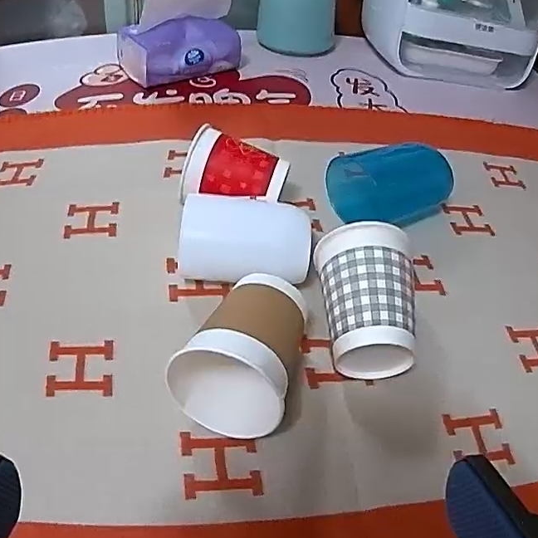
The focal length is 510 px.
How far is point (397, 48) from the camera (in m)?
0.61
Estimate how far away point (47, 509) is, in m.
0.28
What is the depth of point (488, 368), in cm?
34.6
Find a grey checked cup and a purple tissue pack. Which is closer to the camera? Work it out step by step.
Grey checked cup: at (368, 296), depth ≈ 30.9 cm
Purple tissue pack: at (177, 47), depth ≈ 56.4 cm
Comparison: 30.9 < 56.4
Closer to the camera: grey checked cup
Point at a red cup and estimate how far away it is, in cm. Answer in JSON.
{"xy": [238, 165], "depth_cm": 39.1}
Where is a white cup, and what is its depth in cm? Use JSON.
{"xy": [243, 250], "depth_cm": 35.2}
